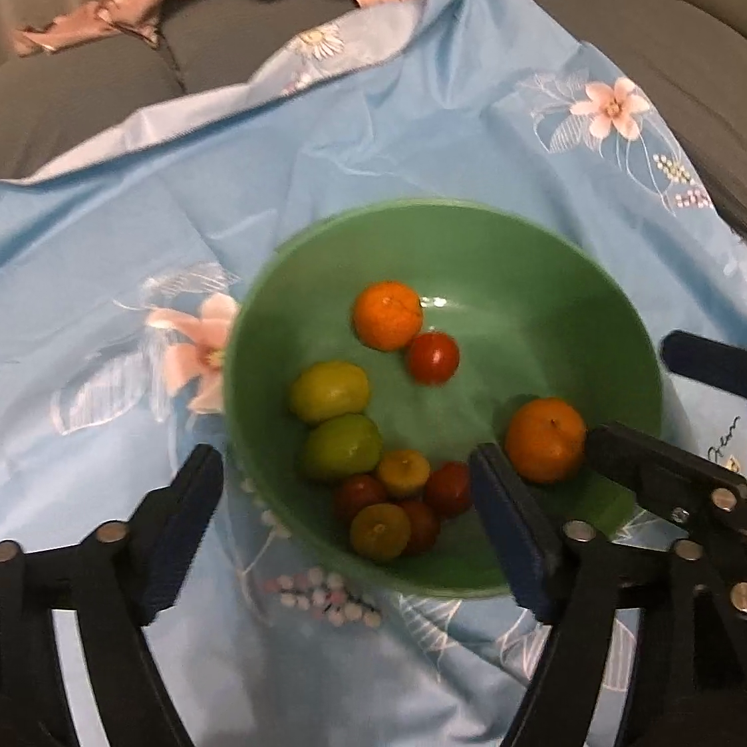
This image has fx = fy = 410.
From the middle of the image, which direction, left or right, should a sideways sweep go so that it meets the green bowl at (x=537, y=322) on its way to the border?
A: right
B: left
A
If a printed copy of the photo were rotated by 180 degrees twice, where would the blue flowered cloth at (x=20, y=361) be, right or left?
A: right
B: left
B
